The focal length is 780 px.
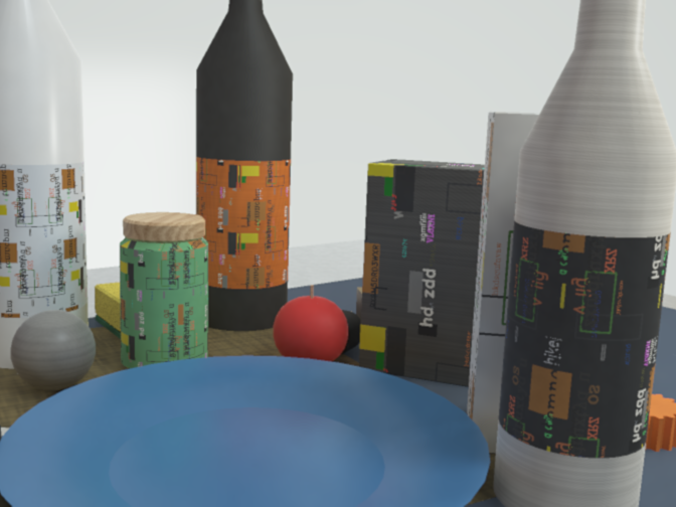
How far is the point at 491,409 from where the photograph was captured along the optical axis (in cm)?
46.9

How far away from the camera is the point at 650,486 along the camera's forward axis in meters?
0.441

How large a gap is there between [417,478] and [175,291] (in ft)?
0.784

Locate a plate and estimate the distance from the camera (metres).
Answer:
[242,440], 0.471 metres

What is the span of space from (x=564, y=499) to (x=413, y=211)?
9.95 inches

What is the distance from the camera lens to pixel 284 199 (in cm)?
71.1

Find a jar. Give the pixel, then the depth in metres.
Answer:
[163, 288], 0.564 metres

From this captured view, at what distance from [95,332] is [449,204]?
33.8 cm

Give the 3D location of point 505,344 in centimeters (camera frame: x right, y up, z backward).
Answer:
(8.9, -4.8, -41.3)

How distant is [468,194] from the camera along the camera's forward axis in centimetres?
56.3

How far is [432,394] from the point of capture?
0.510 meters

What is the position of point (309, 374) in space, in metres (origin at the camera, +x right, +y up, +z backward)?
(-0.020, -0.087, -0.554)

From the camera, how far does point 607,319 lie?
1.208 feet

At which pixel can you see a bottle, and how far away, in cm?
[244, 169], 68.1 cm

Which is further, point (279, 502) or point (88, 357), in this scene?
point (88, 357)

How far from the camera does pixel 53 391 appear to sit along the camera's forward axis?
54.7cm

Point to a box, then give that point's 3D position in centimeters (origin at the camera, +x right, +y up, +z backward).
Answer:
[420, 269], at (6.3, -1.2, -58.5)

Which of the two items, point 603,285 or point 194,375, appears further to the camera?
point 194,375

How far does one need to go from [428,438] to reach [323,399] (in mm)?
91

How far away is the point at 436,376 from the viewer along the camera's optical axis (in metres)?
0.595
